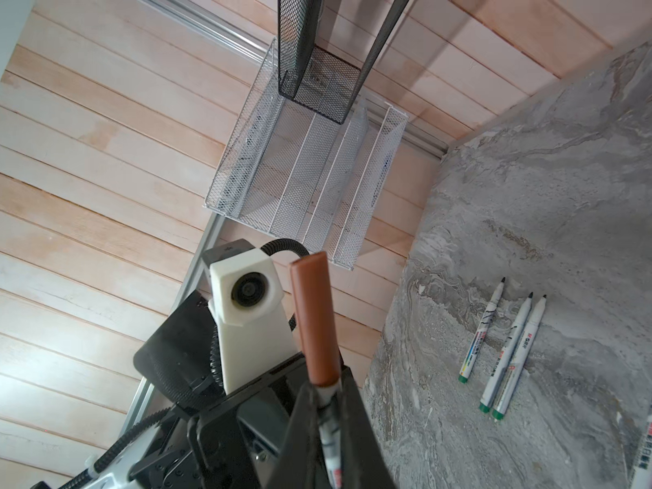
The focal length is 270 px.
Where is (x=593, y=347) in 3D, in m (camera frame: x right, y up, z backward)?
(0.235, -0.084, -0.237)

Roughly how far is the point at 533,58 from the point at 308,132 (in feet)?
1.263

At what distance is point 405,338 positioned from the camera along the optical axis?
0.528 m

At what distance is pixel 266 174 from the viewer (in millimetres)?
567

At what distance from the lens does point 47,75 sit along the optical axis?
0.580m

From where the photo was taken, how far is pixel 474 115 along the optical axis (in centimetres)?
55.7

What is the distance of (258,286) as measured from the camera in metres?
0.149

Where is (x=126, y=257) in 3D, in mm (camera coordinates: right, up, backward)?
(-437, -27, -603)

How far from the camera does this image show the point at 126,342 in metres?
0.600

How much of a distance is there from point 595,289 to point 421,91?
0.469 meters

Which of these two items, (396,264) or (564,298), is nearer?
(564,298)

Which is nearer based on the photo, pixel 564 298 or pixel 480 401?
pixel 564 298

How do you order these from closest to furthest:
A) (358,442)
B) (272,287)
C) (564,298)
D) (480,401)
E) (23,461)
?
(358,442), (272,287), (564,298), (480,401), (23,461)

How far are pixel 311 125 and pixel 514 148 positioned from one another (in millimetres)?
359

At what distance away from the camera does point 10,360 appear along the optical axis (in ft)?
1.859

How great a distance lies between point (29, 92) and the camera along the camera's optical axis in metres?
0.575

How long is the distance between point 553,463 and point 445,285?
258 mm
